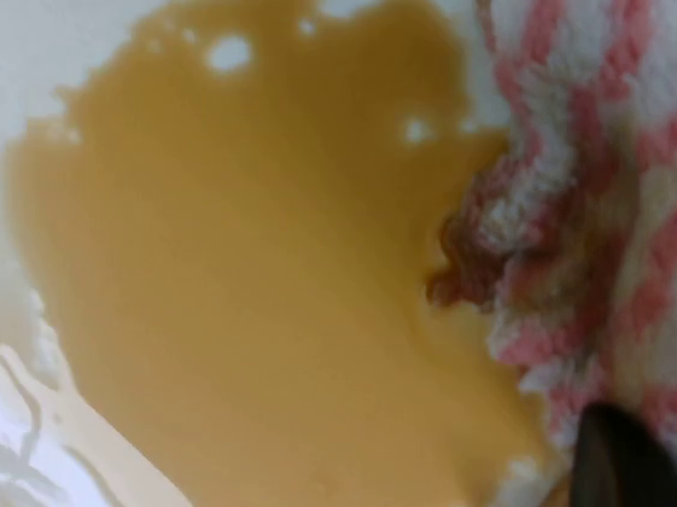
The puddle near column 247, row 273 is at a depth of 140 mm.
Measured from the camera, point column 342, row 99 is 129 mm away.
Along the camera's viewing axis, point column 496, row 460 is 132 mm out.
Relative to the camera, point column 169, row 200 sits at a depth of 142 mm.
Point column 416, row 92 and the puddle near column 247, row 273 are 47 mm apart.
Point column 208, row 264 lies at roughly 142 mm from the camera.
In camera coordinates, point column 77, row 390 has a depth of 156 mm.
